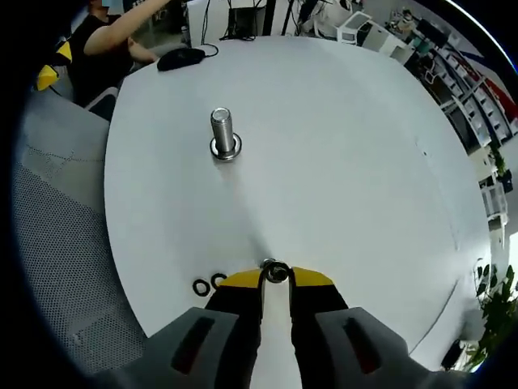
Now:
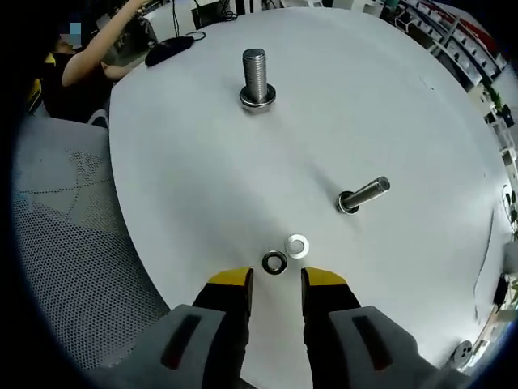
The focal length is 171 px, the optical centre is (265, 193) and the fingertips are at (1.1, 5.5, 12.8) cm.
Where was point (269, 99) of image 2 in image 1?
[234, 152]
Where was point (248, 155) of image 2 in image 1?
[204, 198]
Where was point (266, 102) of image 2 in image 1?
[231, 155]
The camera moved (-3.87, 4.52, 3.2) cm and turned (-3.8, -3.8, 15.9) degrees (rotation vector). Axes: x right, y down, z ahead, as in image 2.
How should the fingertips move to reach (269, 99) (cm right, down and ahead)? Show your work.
In image 1: (234, 152)
Lens distortion: too large to triangulate
Estimated depth: about 14.9 cm
Right of the camera: about 0.4 cm
Down from the camera: about -9.2 cm
Offset = (right, down, depth) - fingertips = (0.4, -9.2, 14.9) - (1.1, 5.5, 12.8) = (-0.7, -14.7, 2.1) cm
Is that point where the fingertips would close? no
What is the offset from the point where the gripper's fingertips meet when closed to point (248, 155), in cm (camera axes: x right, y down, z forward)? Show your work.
In image 1: (204, 198)
Lens distortion: small
Without the rotation = (204, 198) rotated by (3.8, 3.8, -15.9) degrees = (219, 201)
Parallax in y = 201 - 155 = 46 px
Pixels from centre = 201 - 193 = 8 px
Depth = (focal length * move down - pixels from centre * move ahead) / parallax = (171 * 4.52 - 8 * 3.2) / 46 = (772.92 - 25.6) / 46 = 747.32 / 46 = 16.2 cm
Right of the camera = (x - centre x) * depth / focal length = (248 - 265) * 16.2 / 171 = -1.6 cm
Down from the camera = (y - centre y) * depth / focal length = (155 - 193) * 16.2 / 171 = -3.6 cm
Offset = (right, down, depth) - fingertips = (-1.6, -3.6, 16.2) - (1.1, 5.5, 12.8) = (-2.7, -9.1, 3.4) cm
Is that point where the fingertips would close? no
